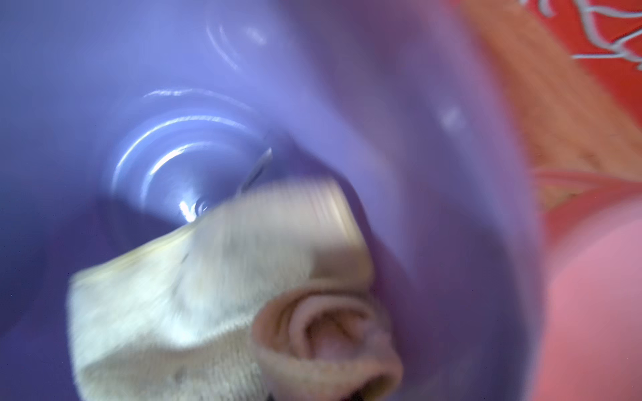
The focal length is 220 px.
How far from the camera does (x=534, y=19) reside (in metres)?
0.301

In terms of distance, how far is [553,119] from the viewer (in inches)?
12.43

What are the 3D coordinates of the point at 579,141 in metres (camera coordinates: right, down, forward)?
(0.388, -0.075, 0.328)

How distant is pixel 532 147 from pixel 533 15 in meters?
0.164

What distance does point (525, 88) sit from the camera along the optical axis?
303 millimetres

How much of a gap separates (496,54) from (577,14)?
0.127m

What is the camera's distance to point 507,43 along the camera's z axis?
0.293 meters

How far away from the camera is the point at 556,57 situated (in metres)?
0.311

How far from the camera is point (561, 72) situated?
31.4 cm

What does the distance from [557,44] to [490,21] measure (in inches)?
4.58

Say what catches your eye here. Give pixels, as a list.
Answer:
- cloth (194, 298)

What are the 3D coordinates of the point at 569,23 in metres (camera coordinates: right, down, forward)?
(0.351, -0.221, 0.308)

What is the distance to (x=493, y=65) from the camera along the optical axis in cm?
29.1

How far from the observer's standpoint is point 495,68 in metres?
0.291

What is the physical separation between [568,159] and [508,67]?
161 mm
